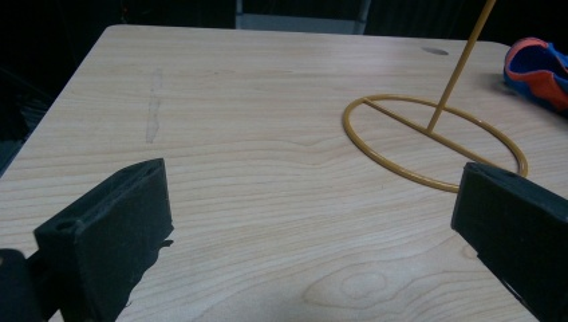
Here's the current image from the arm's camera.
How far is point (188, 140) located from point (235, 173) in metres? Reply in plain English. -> From point (188, 140) to point (235, 173) it is 0.054 m.
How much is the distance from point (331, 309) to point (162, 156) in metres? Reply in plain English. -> The segment joining point (331, 309) and point (162, 156) has a length of 0.150 m.
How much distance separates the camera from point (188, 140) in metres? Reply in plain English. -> Point (188, 140) appears at a camera distance of 0.225 m.
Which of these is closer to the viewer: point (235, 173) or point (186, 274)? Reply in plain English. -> Between point (235, 173) and point (186, 274), the lens is nearest to point (186, 274).
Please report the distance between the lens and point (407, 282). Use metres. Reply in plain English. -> Point (407, 282) sits 0.146 m from the camera.
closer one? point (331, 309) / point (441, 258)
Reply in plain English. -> Between point (331, 309) and point (441, 258), the lens is nearest to point (331, 309).
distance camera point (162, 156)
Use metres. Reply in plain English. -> Seen from the camera, point (162, 156) lies at a depth of 0.207 m.
